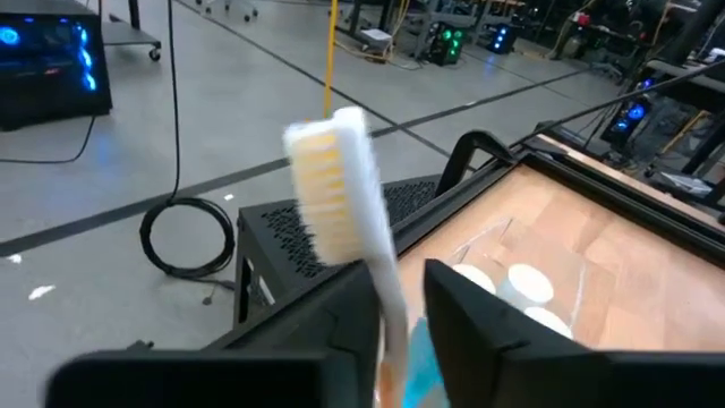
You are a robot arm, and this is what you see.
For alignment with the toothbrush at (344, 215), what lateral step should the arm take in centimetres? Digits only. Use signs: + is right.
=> -1.4
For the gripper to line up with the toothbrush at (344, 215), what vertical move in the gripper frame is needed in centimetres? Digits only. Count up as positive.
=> +2.7
